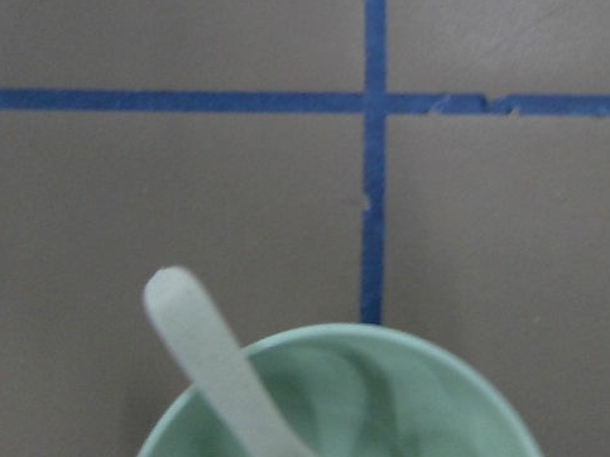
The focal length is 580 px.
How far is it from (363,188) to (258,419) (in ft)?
0.347

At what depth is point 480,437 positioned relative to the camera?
0.198 metres

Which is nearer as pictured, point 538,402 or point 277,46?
point 538,402

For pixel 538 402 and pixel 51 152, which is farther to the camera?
pixel 51 152

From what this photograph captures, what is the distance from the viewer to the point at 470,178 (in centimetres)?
24.6

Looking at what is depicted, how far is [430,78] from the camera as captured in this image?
0.829ft

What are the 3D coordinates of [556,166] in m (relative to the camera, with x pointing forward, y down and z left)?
(0.244, -0.027, -0.108)

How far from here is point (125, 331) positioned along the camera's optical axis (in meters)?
0.247

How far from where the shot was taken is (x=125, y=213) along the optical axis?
254 millimetres

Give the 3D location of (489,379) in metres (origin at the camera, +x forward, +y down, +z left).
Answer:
(0.235, 0.061, -0.074)

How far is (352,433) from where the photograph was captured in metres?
0.228

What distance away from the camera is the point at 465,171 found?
0.246 m

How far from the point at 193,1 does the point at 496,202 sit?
16.3 centimetres

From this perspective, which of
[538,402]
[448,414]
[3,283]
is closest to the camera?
[448,414]

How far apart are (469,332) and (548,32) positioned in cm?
13.8

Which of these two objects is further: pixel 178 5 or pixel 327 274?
pixel 178 5

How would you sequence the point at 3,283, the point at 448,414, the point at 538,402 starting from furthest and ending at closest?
the point at 3,283 → the point at 538,402 → the point at 448,414

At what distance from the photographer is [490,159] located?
24.6 cm

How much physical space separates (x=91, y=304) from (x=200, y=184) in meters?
0.066

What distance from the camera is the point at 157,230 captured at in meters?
0.252

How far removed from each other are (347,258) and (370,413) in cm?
6.2

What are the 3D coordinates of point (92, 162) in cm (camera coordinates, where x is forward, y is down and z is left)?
(25.8, -2.9, 9.2)

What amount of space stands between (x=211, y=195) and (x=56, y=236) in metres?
0.068
